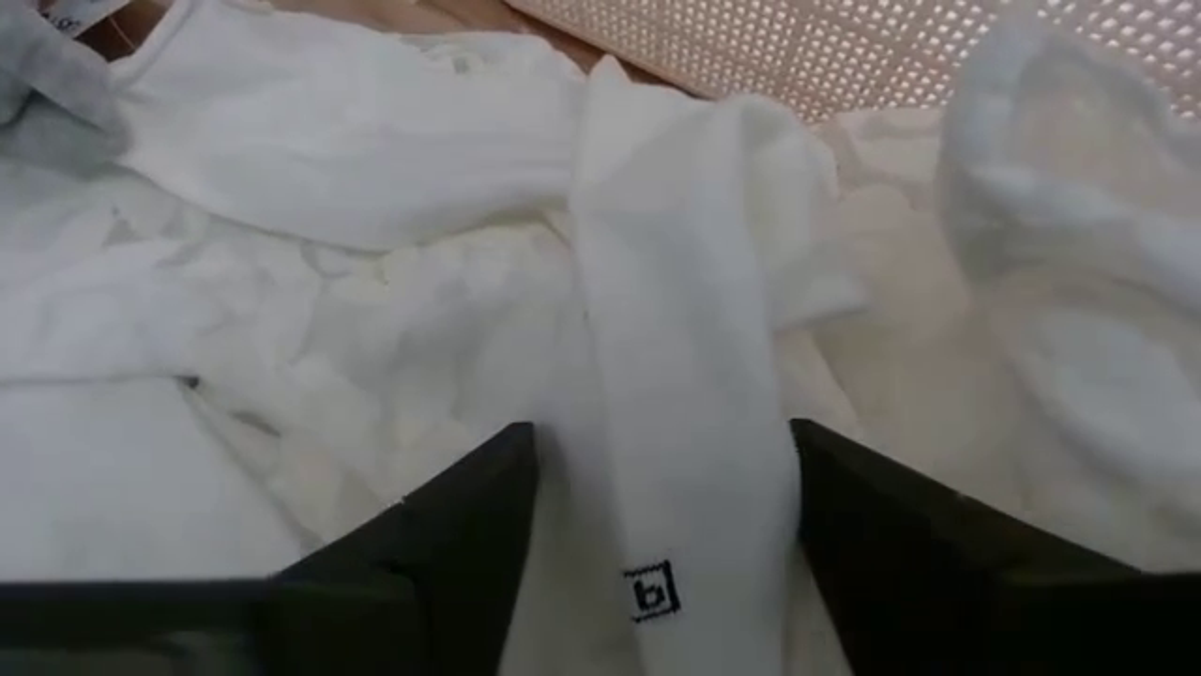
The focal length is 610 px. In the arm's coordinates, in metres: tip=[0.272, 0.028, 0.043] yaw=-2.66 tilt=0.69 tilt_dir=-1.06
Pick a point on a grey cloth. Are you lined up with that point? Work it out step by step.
Grey cloth: at (64, 130)
Spot straight below the gripper: (670, 440)
Gap right in the image ≈ -0.148 m
Gap up in the image ≈ 0.078 m
Image right, in the arm's axes = (cos(yaw), sin(yaw)) = (cos(-2.66), sin(-2.66)) = (-0.886, -0.463)
Image up, in the arm's axes = (-sin(yaw), cos(yaw)) = (0.463, -0.886)
Move = gap right × image right + gap up × image up = -0.148 × (-0.886, -0.463) + 0.078 × (0.463, -0.886) = (0.167, -0.001) m
New position = tip + move = (0.272, 0.028) + (0.167, -0.001) = (0.439, 0.027) m
Length of the move = √(0.167² + (-0.001)²) = 0.167 m
Lined up (within 0.02 m)? 0.167 ≥ 0.02, so no
